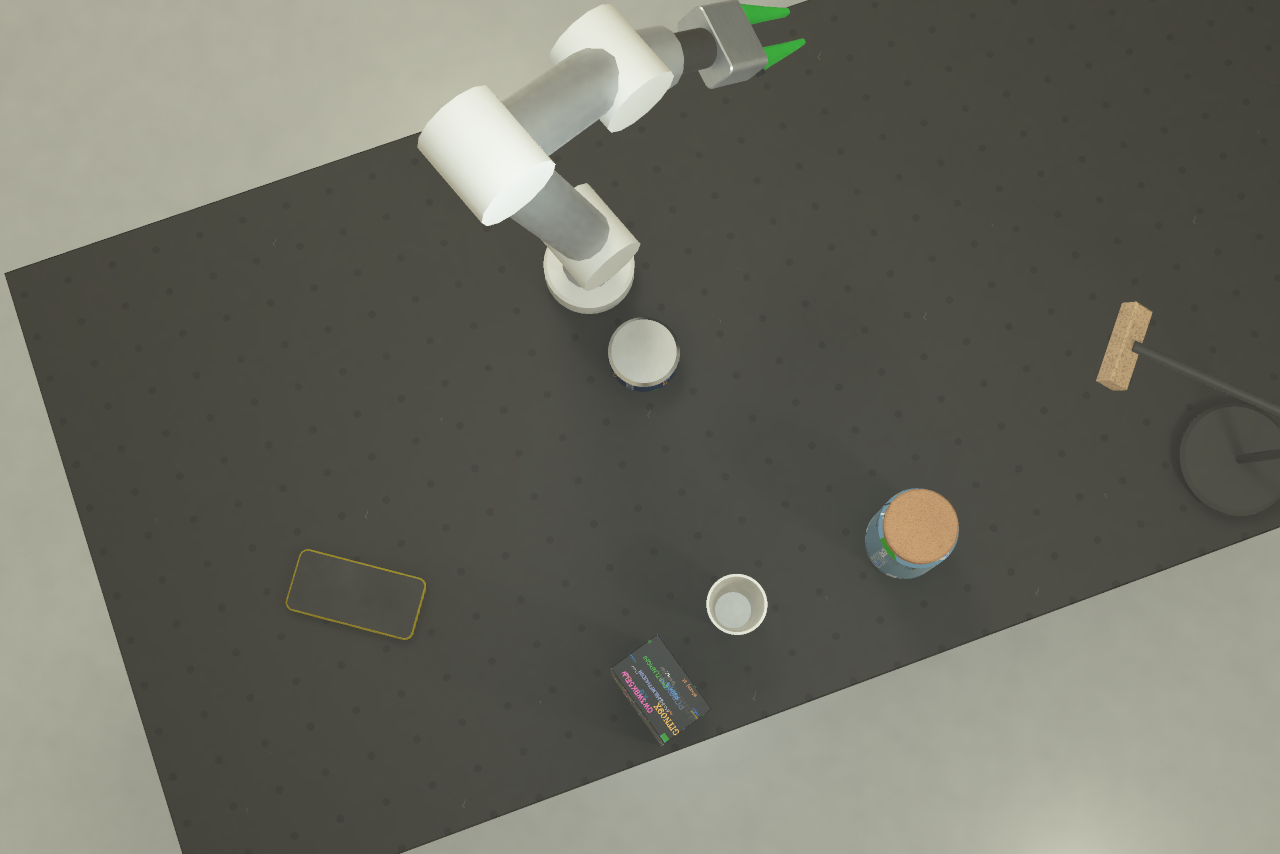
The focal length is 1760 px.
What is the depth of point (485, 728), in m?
2.027
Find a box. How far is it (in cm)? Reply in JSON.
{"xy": [659, 690], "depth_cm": 187.3}
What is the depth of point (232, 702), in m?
2.031
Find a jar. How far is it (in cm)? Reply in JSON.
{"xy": [912, 533], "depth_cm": 193.7}
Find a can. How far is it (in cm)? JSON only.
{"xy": [643, 354], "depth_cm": 207.8}
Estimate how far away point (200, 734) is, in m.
2.024
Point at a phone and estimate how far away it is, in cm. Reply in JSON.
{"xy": [356, 594], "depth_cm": 204.8}
